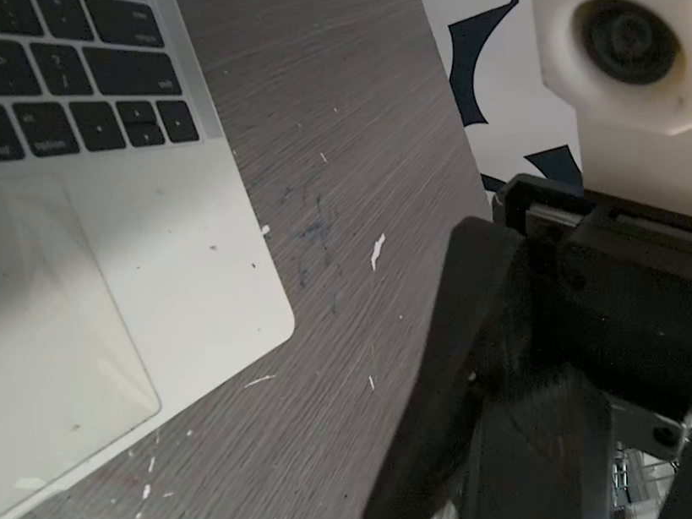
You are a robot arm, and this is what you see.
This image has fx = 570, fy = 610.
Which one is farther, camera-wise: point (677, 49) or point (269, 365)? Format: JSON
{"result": "point (269, 365)"}
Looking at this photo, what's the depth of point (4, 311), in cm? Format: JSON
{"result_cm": 20.9}
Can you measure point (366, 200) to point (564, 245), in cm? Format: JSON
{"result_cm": 29.5}
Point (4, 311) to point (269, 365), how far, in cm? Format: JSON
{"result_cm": 12.0}
